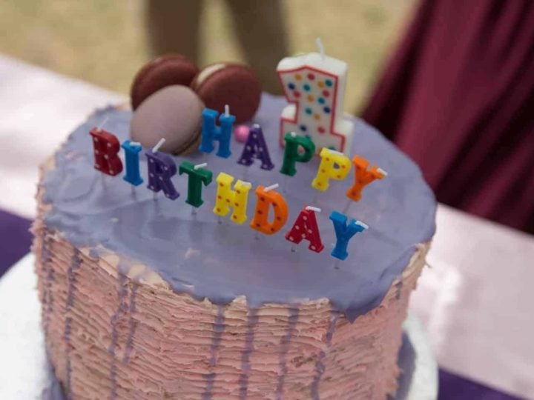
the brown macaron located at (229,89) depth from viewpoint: 64.9 cm.
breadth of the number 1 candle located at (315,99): 3.6 cm.
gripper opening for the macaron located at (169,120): 4.3 cm.
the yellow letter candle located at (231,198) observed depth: 57.3 cm.
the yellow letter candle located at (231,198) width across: 1.7 cm.
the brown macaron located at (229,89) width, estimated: 4.0 cm.
